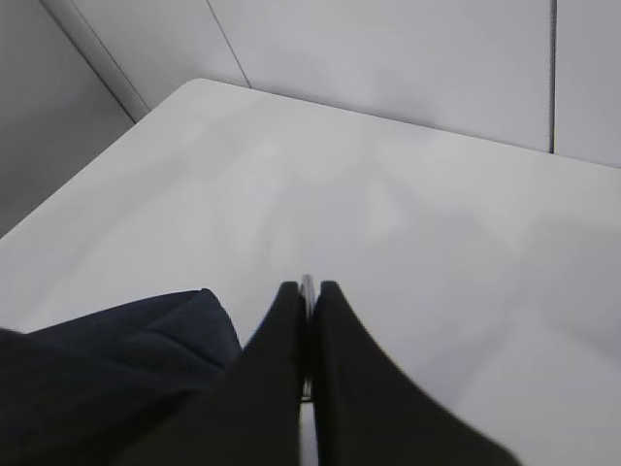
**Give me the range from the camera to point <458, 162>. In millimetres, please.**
Around 425 millimetres

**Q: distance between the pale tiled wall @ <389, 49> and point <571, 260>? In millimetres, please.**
Around 231 millimetres

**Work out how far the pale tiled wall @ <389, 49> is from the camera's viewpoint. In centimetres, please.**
Around 42.6 centimetres

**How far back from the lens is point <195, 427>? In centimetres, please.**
Around 6.3 centimetres

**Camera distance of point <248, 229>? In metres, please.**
Around 0.471 metres

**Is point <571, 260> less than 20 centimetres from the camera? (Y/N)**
N

